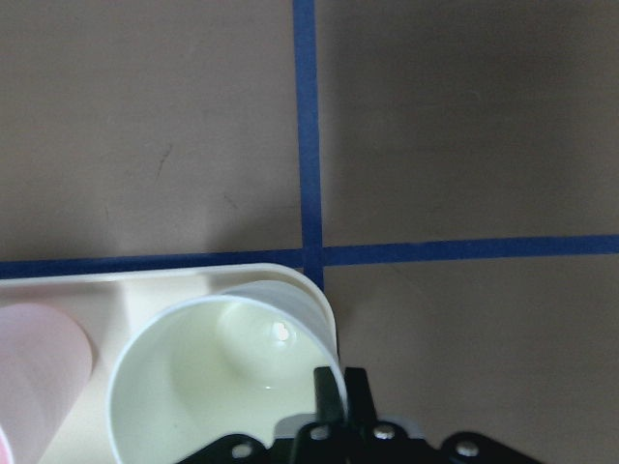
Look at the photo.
Input: the camera and the spot at (227,202) less than 0.49 meters apart? (yes/no)
Output: yes
Input: Any idea how far the spot at (100,163) is from the spot at (470,214)? [m] Tell me briefly.
Output: Best guess: 0.181 meters.
Input: Is the spot at (565,329) less than 0.39 meters out from the lens? (yes/no)
Output: yes
Input: I'd like the distance from the camera to the spot at (100,163). [m] Tell me briefly.
Output: Roughly 0.214 meters from the viewpoint.
Input: What's the camera's distance to the spot at (21,90)? [m] Tell me briefly.
Output: I'd estimate 0.207 meters.
